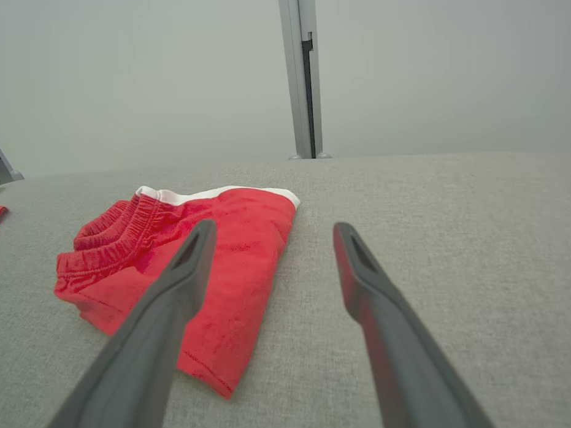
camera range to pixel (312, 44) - 23.3 inches.
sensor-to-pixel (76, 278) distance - 7.4 inches.
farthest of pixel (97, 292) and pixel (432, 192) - Pixel (432, 192).
